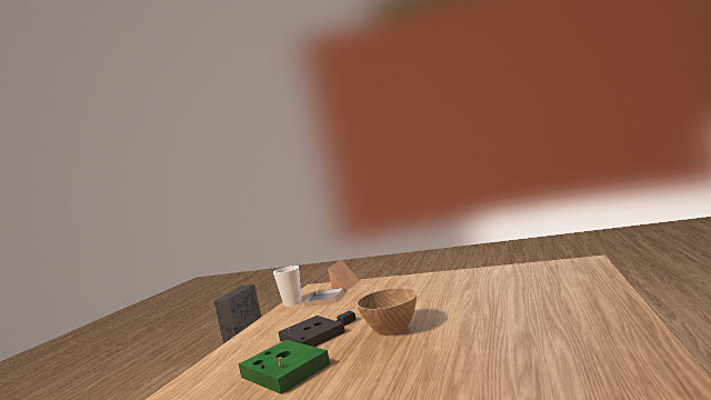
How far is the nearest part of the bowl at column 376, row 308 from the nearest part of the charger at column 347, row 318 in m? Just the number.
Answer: 0.07
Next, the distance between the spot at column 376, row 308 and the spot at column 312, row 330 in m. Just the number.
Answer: 0.16
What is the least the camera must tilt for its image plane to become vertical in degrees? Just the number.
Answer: 4
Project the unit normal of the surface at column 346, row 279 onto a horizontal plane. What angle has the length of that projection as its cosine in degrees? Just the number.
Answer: 33
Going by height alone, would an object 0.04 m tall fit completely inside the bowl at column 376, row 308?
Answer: Yes.
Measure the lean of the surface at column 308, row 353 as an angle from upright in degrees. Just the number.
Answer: 89
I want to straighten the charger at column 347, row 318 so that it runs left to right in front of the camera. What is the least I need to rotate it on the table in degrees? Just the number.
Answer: 38
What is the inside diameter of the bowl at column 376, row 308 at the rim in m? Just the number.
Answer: 0.13
